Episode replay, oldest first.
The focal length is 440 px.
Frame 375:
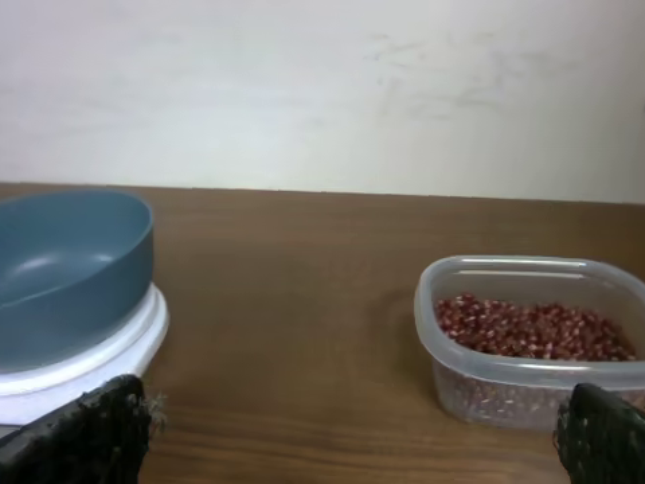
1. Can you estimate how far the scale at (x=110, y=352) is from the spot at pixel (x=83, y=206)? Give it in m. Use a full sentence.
The spot at pixel (x=83, y=206) and the scale at (x=110, y=352) sit about 0.139m from each other.
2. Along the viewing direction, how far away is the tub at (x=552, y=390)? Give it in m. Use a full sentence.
The camera's distance to the tub at (x=552, y=390) comes out to 0.234m.
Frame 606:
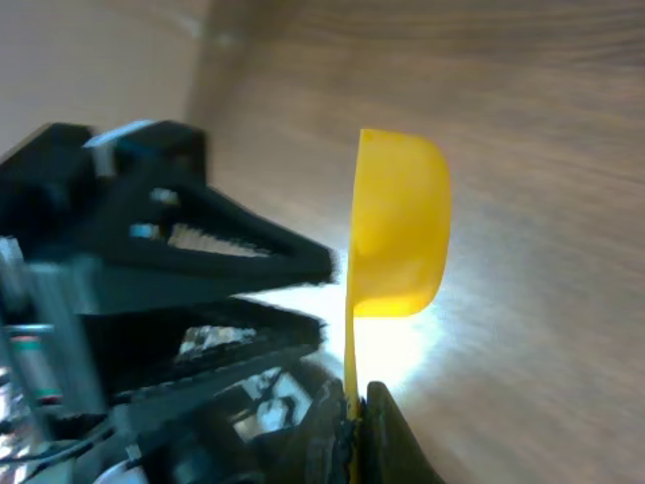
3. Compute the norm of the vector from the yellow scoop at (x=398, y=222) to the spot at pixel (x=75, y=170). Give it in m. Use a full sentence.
The direct distance between the yellow scoop at (x=398, y=222) and the spot at pixel (x=75, y=170) works out to 0.102m.
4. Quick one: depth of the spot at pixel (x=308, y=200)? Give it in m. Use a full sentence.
The camera is separated from the spot at pixel (x=308, y=200) by 0.467m.
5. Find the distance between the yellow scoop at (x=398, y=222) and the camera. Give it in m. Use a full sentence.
Seen from the camera, the yellow scoop at (x=398, y=222) lies at a depth of 0.116m.
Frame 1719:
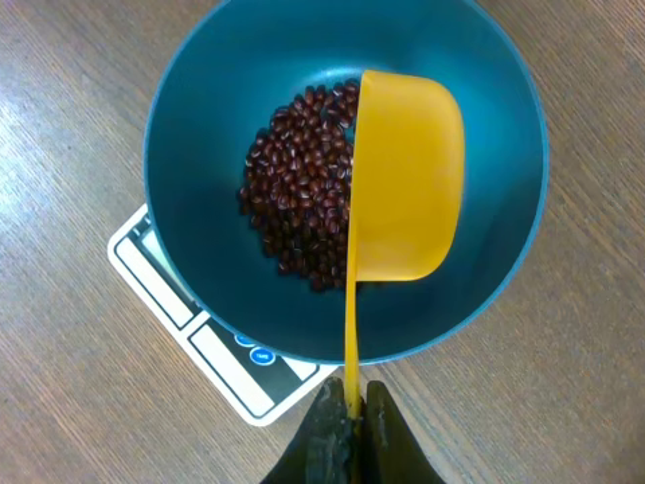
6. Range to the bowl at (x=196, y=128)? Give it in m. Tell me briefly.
The scene depth at the bowl at (x=196, y=128) is 0.210m.
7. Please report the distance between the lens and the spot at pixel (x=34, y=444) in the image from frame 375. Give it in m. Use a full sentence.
The spot at pixel (x=34, y=444) in the image from frame 375 lies at roughly 0.068m from the camera.
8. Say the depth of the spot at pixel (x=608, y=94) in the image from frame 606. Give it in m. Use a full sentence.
The spot at pixel (x=608, y=94) in the image from frame 606 appears at a camera distance of 0.240m.
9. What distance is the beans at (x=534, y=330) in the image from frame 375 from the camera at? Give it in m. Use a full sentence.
The beans at (x=534, y=330) in the image from frame 375 sits 0.299m from the camera.
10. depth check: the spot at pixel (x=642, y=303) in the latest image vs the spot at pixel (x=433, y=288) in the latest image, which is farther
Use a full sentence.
Out of the spot at pixel (x=642, y=303) in the latest image and the spot at pixel (x=433, y=288) in the latest image, the one further from the camera is the spot at pixel (x=642, y=303) in the latest image.
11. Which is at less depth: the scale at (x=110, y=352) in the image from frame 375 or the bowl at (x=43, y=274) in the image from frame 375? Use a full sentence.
Weighing the scale at (x=110, y=352) in the image from frame 375 against the bowl at (x=43, y=274) in the image from frame 375 for camera distance, the nearer is the scale.
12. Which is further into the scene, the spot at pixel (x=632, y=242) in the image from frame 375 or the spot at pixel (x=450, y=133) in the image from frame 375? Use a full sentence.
In terms of distance to the camera, between the spot at pixel (x=632, y=242) in the image from frame 375 and the spot at pixel (x=450, y=133) in the image from frame 375 the larger belongs to the spot at pixel (x=450, y=133) in the image from frame 375.
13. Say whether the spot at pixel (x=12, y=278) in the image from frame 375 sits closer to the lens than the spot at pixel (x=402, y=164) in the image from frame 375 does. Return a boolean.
true
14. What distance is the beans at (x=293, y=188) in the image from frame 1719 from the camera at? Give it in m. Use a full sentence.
Measured from the camera, the beans at (x=293, y=188) in the image from frame 1719 is 0.240m away.
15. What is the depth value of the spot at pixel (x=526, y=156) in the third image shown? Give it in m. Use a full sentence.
The range from the camera to the spot at pixel (x=526, y=156) in the third image shown is 0.179m.
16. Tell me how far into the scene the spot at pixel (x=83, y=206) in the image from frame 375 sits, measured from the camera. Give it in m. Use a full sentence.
Along the camera's viewing axis, the spot at pixel (x=83, y=206) in the image from frame 375 is 0.385m out.
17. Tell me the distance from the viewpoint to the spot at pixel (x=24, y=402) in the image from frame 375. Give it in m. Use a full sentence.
From the lens, the spot at pixel (x=24, y=402) in the image from frame 375 is about 0.291m away.
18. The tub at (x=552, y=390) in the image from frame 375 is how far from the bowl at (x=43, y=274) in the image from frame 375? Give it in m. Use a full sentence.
A straight line from the bowl at (x=43, y=274) in the image from frame 375 to the tub at (x=552, y=390) in the image from frame 375 would be 0.395m long.
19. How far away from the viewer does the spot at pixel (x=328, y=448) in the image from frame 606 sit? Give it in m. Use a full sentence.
Relative to the camera, the spot at pixel (x=328, y=448) in the image from frame 606 sits at a depth of 0.064m.
